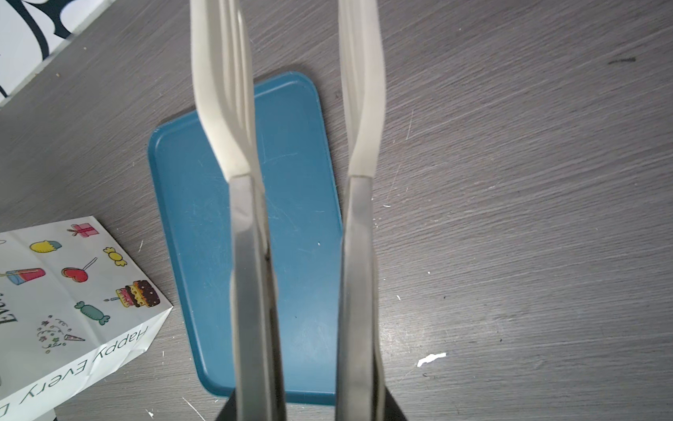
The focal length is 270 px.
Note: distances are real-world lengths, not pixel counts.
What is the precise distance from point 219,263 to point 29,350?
206mm

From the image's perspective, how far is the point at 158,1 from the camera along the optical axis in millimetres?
357

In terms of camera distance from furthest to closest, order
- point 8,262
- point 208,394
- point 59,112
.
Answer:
1. point 59,112
2. point 208,394
3. point 8,262

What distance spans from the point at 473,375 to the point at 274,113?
13.95 inches

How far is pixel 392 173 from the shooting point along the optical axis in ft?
0.979

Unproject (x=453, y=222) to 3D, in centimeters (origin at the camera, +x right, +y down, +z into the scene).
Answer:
(11.9, 1.2, 28.7)

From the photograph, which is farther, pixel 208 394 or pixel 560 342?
pixel 208 394

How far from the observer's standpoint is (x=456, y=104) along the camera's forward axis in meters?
0.278

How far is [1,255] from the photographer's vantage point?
290 mm

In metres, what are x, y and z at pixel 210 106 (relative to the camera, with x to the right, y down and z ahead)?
(-0.035, -0.027, 0.072)

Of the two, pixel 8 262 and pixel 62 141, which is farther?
pixel 62 141

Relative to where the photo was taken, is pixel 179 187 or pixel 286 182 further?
pixel 179 187

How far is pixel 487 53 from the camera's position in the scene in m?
0.269

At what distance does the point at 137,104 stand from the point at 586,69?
1.724 feet

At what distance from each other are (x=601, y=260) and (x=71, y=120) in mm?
731

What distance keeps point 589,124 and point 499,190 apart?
80 mm

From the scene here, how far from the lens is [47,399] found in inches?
10.55

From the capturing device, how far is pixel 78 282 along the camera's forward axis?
32.3 cm

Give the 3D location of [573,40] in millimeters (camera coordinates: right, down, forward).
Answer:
(198, -133, 254)

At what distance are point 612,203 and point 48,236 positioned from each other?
26.02 inches

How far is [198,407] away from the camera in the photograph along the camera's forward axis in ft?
1.329

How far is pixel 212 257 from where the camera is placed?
14.24 inches

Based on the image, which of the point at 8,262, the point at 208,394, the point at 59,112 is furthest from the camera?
the point at 59,112
